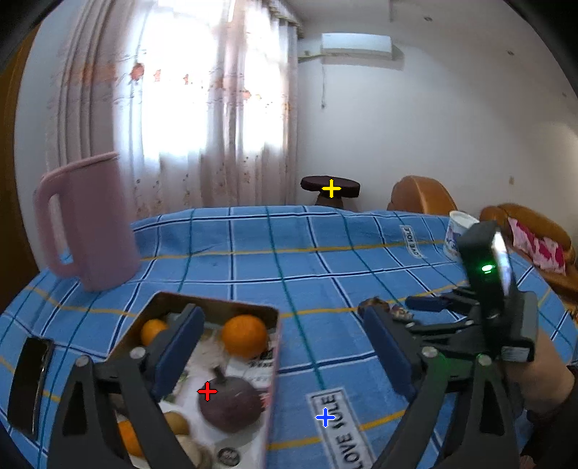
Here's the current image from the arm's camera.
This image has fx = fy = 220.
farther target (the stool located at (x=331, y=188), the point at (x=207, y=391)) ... The stool located at (x=331, y=188).
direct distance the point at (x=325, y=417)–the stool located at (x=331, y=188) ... 2.03 metres.
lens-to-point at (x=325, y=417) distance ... 0.15 metres.
